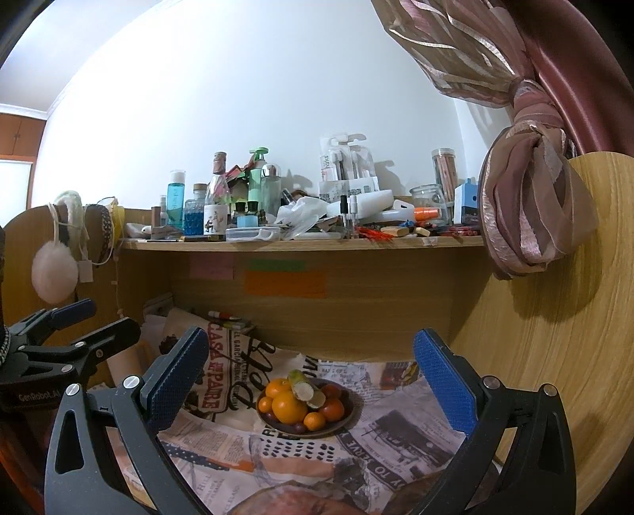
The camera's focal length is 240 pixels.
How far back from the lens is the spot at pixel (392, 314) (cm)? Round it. 55 cm
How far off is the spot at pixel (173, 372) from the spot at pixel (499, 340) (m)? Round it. 0.42 m
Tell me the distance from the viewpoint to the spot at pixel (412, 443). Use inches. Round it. 12 in
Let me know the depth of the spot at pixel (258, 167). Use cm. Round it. 51 cm
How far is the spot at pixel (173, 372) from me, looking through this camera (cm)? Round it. 7 cm
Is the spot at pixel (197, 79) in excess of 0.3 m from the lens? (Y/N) Y
